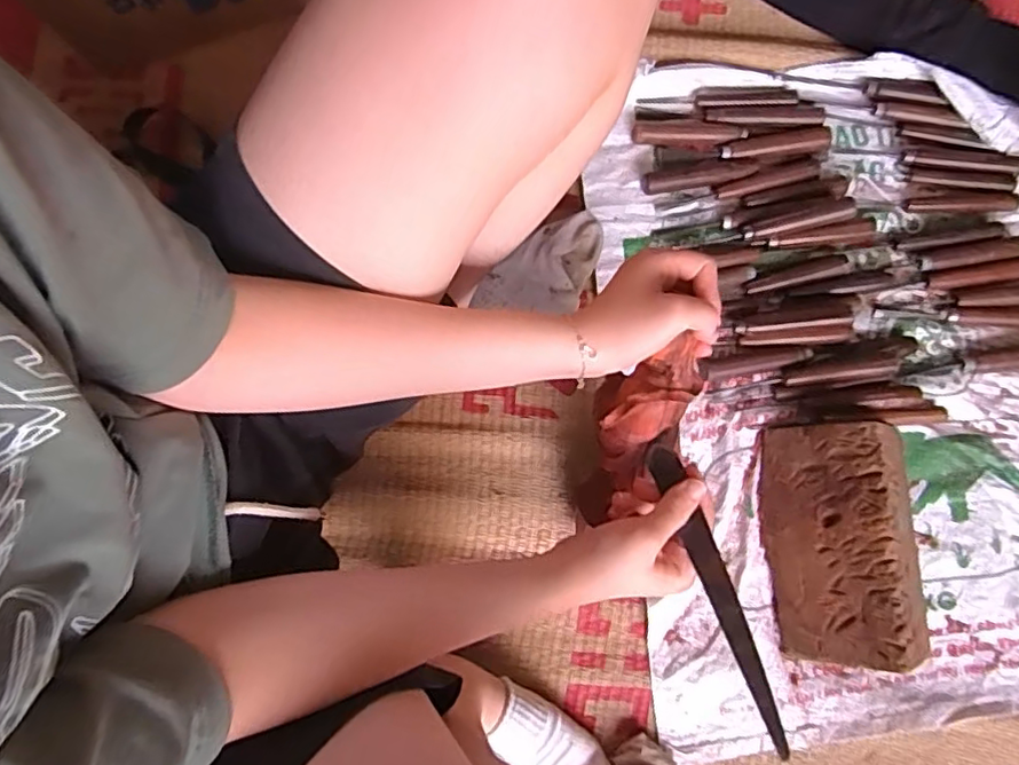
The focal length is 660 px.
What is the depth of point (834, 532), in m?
0.550
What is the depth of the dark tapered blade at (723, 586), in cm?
42.9
